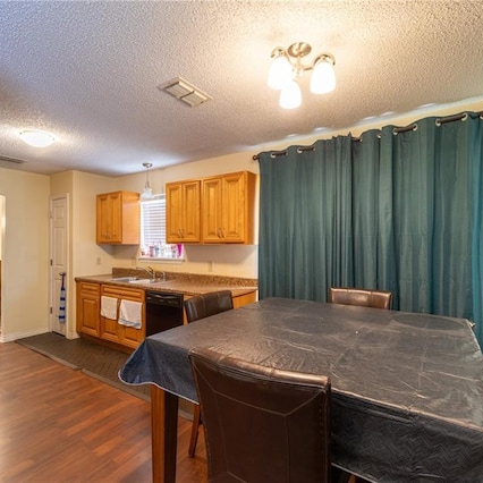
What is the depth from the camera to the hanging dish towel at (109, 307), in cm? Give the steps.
Edges: (109, 296), (109, 319)
True span across the view ~ 29.7 cm
Apparent span = 319 - 296 = 23 px
Focal length ~ 290 px
Distance = focal length * true span / apparent span = 290 * 29.7 / 23 = 374.5 cm
